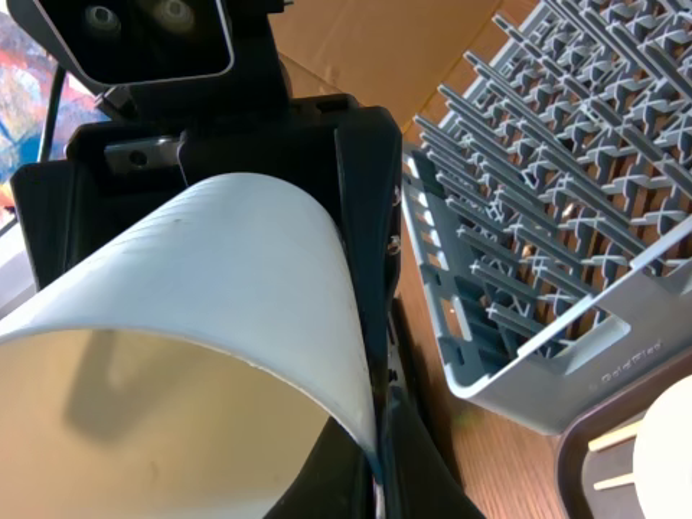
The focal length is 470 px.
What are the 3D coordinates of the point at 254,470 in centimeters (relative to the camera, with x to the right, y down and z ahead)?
(-2.3, 5.3, 11.8)

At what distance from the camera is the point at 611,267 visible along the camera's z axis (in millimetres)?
380

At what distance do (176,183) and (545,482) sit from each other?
0.368m

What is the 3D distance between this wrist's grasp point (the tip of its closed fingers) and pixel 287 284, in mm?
34

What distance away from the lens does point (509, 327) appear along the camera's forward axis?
43.6 cm

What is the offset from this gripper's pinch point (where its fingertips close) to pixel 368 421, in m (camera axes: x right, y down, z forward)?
(0.000, -0.008, -0.019)

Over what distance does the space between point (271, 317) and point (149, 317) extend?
18 mm

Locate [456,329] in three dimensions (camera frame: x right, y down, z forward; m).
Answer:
(0.106, 0.067, 0.444)

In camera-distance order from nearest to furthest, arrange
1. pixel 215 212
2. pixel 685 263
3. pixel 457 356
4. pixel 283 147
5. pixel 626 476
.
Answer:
pixel 215 212 < pixel 283 147 < pixel 685 263 < pixel 626 476 < pixel 457 356

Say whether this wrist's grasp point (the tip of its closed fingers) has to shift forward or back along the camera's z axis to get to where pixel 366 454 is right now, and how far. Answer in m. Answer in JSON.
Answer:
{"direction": "back", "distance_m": 0.026}

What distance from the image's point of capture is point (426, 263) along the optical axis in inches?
18.92

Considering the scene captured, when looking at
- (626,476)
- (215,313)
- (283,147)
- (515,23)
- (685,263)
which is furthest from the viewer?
(515,23)

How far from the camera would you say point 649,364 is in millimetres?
324

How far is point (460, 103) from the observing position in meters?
0.612

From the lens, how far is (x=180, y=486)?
114mm

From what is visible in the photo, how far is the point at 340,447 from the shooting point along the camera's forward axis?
0.069m

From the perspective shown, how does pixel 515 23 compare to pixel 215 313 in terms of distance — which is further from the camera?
pixel 515 23

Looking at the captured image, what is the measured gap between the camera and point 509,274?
479 mm

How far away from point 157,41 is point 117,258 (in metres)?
0.073

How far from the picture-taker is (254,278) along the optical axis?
0.280 ft

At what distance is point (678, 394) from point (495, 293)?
0.222m

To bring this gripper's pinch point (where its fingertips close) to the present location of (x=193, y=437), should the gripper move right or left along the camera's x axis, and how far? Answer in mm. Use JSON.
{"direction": "left", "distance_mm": 42}

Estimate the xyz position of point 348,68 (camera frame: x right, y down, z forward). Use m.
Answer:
(0.005, -0.349, 0.851)

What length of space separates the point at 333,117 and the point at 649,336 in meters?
0.277

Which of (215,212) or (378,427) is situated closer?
(378,427)

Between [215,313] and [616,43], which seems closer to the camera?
[215,313]

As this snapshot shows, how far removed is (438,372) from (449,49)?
57.4cm
